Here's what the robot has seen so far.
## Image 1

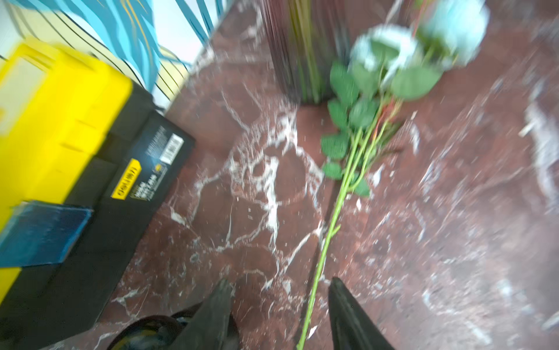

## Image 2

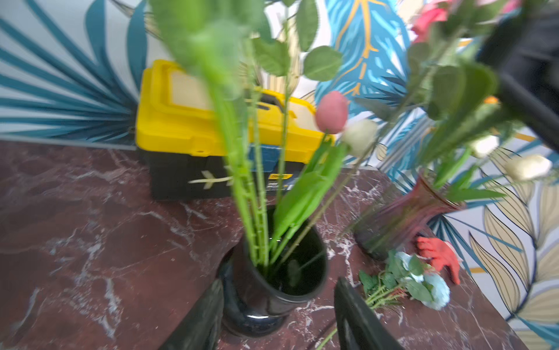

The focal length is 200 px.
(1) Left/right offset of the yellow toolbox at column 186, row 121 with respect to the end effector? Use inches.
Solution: 4.8 inches to the left.
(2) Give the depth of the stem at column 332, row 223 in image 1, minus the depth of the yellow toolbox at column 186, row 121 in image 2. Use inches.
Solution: -1.4 inches.
